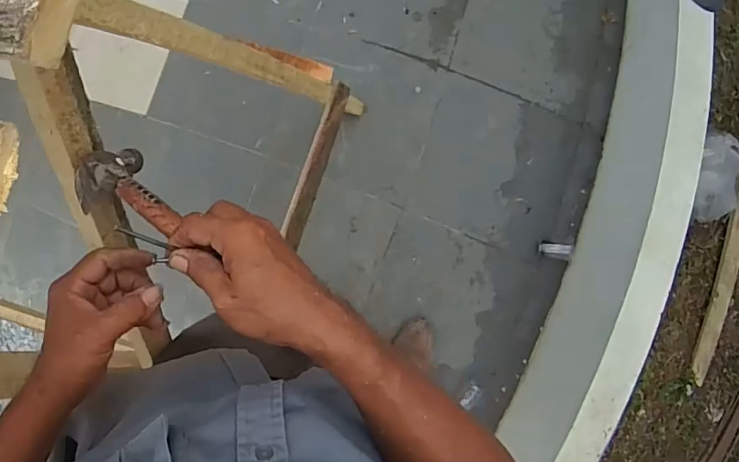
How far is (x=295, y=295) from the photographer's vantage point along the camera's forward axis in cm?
36.4

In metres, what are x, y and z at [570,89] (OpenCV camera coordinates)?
(0.581, -0.383, 1.373)

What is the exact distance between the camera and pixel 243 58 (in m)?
0.715

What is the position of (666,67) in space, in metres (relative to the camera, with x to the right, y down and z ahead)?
(0.909, -0.469, 1.331)

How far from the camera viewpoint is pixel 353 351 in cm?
36.7

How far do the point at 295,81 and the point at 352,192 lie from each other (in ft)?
1.771

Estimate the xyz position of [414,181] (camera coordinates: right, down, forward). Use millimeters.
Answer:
(122, -129, 1406)

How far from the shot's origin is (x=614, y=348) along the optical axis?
0.932 meters

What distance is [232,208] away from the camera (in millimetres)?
418

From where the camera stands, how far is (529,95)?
136.9 cm

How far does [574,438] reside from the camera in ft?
2.997

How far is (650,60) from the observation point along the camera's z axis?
133.7cm

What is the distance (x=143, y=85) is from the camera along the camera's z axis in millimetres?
1412
